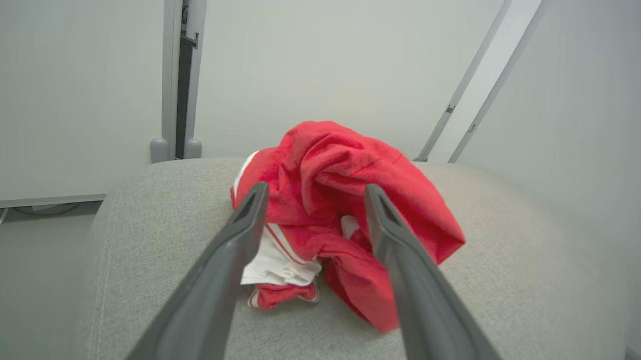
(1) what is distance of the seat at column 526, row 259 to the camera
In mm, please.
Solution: 367mm from the camera.
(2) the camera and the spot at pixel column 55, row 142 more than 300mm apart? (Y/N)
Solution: Y.
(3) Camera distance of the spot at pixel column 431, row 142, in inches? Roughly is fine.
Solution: I'd estimate 45in.
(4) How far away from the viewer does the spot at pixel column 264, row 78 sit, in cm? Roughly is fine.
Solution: Close to 66cm.
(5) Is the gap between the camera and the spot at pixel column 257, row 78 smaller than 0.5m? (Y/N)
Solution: N.
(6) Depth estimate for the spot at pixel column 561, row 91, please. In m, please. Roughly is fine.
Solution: Maybe 0.73m.
